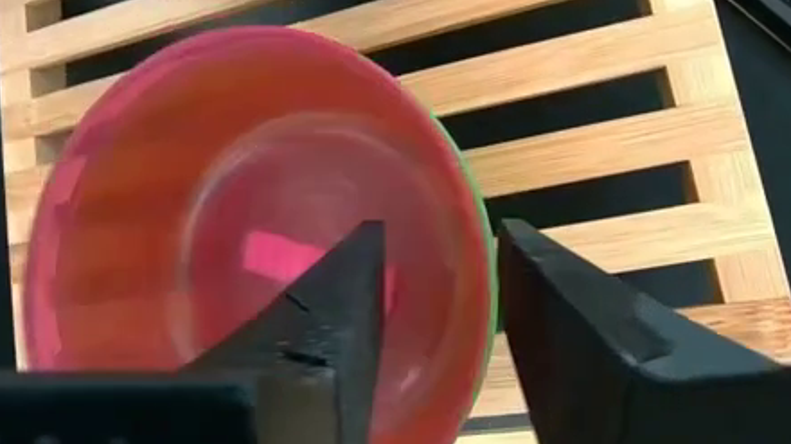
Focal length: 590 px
1. Moving forward 2 centimetres along where it's aimed, does the hand stay short of the magenta bowl located at (248, 236)? True or false?
True.
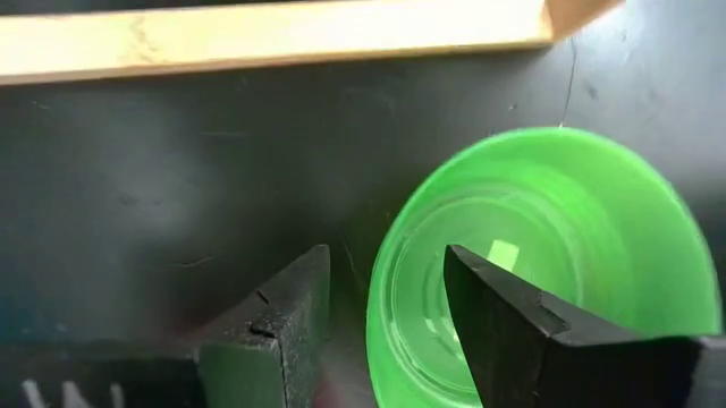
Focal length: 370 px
2. Moving forward 2 centimetres along where it's aimed, does the hand stay short of the green bowl located at (545, 249)? True or false?
True.
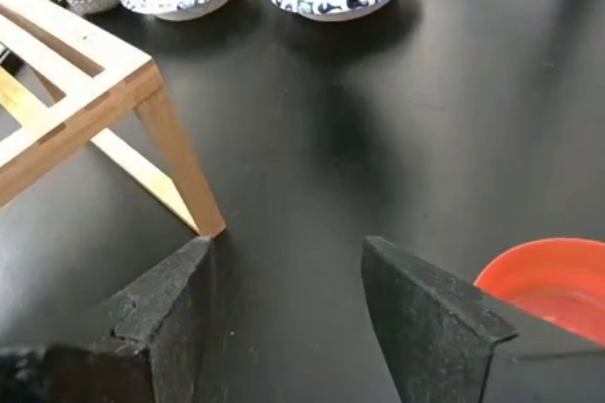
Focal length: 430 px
3. Moving forward 5.5 centimetres along where it's aimed, does the hand stay short of the red bowl located at (579, 295)? True or false?
True.
